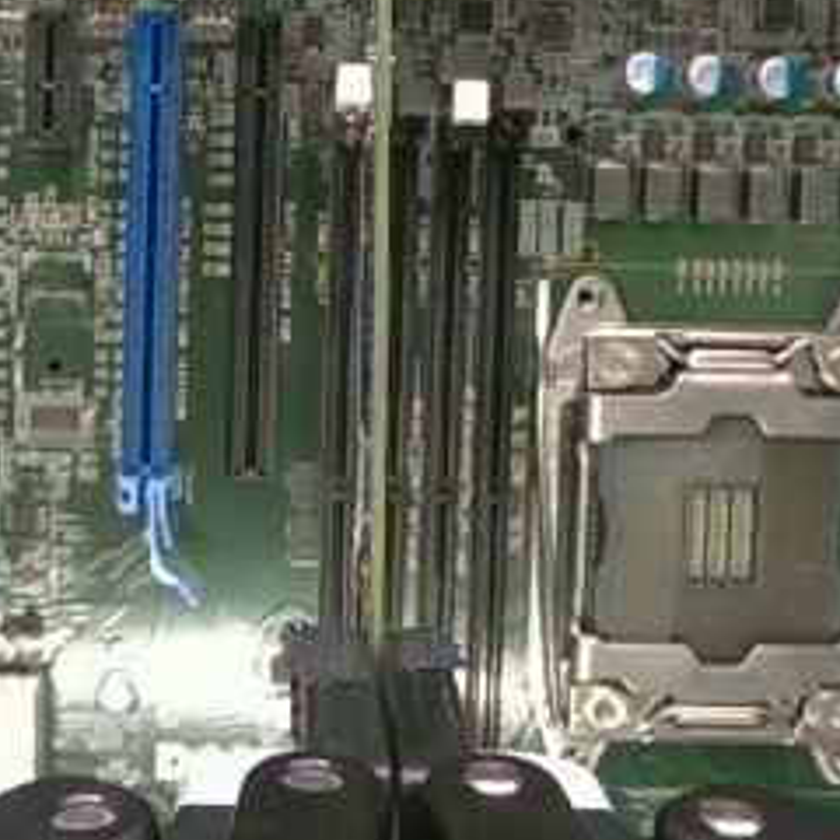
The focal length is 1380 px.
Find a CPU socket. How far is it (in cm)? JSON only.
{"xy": [726, 558], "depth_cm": 27.7}
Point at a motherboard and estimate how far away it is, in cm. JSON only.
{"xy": [166, 243], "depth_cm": 27.0}
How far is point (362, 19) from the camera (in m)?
0.275
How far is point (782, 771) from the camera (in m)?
0.281
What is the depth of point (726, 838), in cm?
9.8
